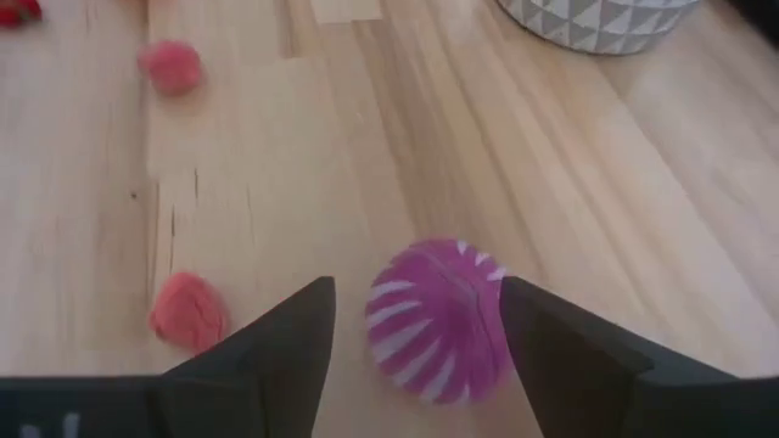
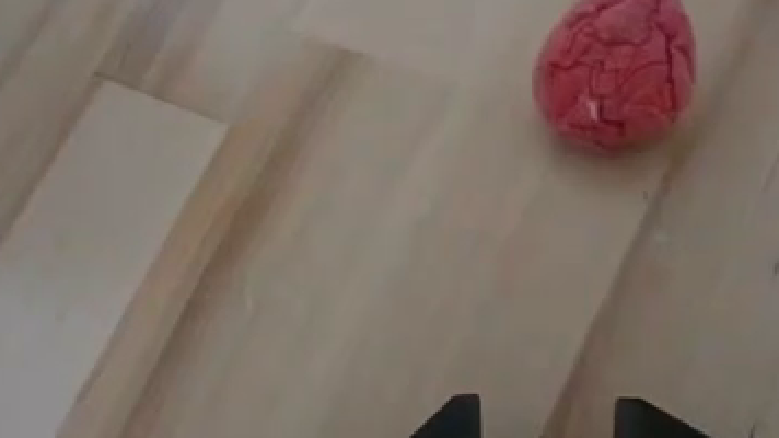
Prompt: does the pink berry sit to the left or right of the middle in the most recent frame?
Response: right

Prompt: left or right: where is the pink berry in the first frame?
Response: left

